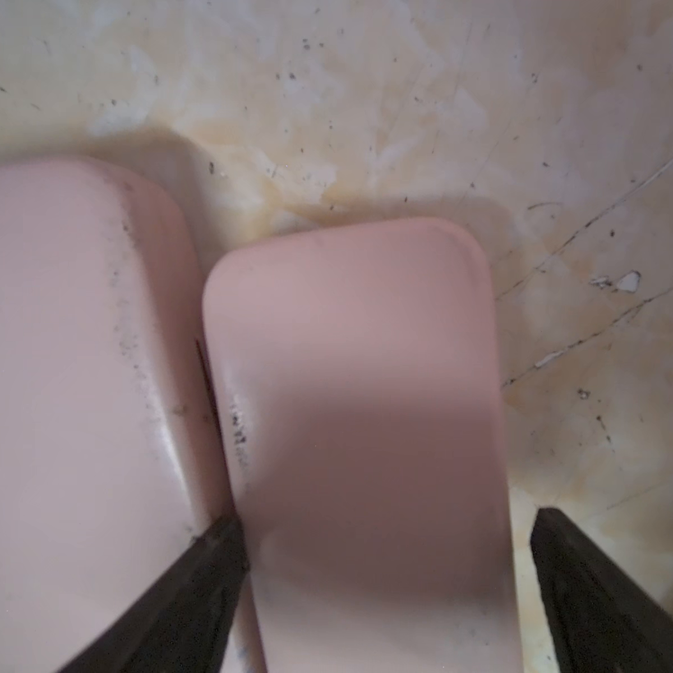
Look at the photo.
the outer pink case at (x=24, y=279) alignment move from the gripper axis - left by 82mm, up by 60mm
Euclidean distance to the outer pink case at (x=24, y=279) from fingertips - 103mm
